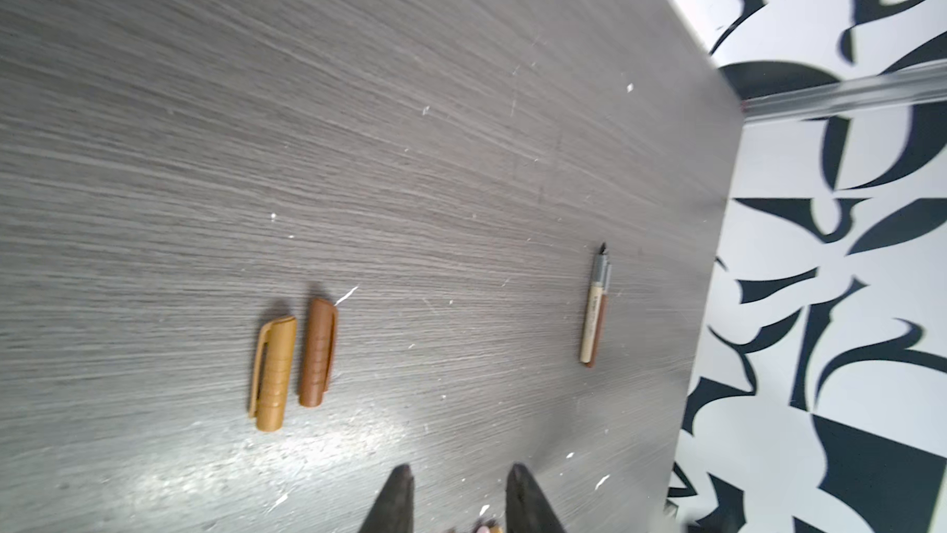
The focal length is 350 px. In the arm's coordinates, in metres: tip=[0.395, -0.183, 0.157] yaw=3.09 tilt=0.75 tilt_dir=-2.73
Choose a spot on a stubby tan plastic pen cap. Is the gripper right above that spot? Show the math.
Stubby tan plastic pen cap: pixel (269, 385)
Where the gripper would land: (302, 356)
Error right in the image ≈ -0.019 m
Error up in the image ≈ -0.010 m
Image right, in the arm's axes = (cos(yaw), sin(yaw)) = (cos(3.09), sin(3.09)) = (-0.999, 0.052)
Image up, in the arm's axes = (-sin(yaw), cos(yaw)) = (-0.052, -0.999)
Move = error right × image right + error up × image up = -0.019 × (-0.999, 0.052) + (-0.010) × (-0.052, -0.999) = (0.020, 0.009) m
Target = tip + move = (0.395, -0.183) + (0.020, 0.009) = (0.415, -0.174) m
Distance to move = √(0.020² + 0.009²) = 0.022 m
Lined up (within 0.02 m)? 0.022 ≥ 0.02, so no
